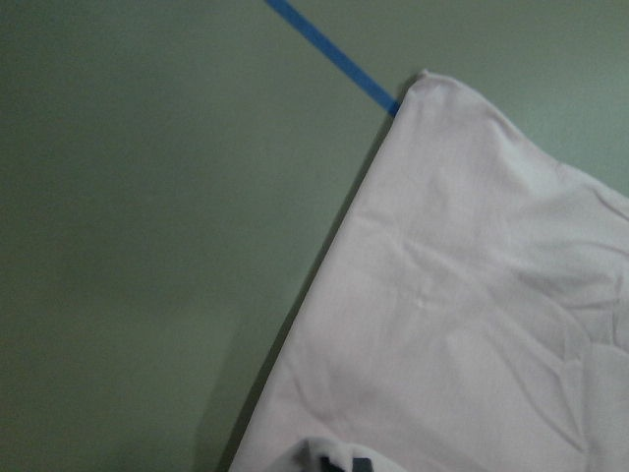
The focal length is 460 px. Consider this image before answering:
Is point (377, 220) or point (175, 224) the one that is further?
point (377, 220)

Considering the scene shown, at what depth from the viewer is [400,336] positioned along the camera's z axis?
0.26 metres

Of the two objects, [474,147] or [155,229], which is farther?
[474,147]

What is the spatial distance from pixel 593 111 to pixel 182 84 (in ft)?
0.92

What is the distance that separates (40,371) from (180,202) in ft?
0.34

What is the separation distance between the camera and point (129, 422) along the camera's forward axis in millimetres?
220

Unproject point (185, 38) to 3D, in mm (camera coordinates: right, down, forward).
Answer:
(-73, -112, 256)

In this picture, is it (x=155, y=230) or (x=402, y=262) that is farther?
(x=402, y=262)

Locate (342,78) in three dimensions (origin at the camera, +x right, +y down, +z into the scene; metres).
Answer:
(0.017, -0.097, 0.277)

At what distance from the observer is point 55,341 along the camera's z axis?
218 mm

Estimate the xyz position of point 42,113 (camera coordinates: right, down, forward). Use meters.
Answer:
(-0.138, -0.064, 0.232)

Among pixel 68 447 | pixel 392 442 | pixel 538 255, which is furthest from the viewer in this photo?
pixel 538 255

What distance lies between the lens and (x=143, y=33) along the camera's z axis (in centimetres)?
25.1

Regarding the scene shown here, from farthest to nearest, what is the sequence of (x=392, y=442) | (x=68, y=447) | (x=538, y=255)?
(x=538, y=255)
(x=392, y=442)
(x=68, y=447)

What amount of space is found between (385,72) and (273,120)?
0.262 ft

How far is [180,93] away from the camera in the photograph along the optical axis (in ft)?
0.82

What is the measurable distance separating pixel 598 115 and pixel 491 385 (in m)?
0.21

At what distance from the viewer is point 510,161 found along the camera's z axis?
29.8 cm

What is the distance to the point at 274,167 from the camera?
10.16 inches

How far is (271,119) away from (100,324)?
0.464 feet

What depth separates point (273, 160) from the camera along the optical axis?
0.26m

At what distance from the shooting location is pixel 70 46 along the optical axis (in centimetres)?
24.0

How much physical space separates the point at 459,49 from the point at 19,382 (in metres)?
0.32
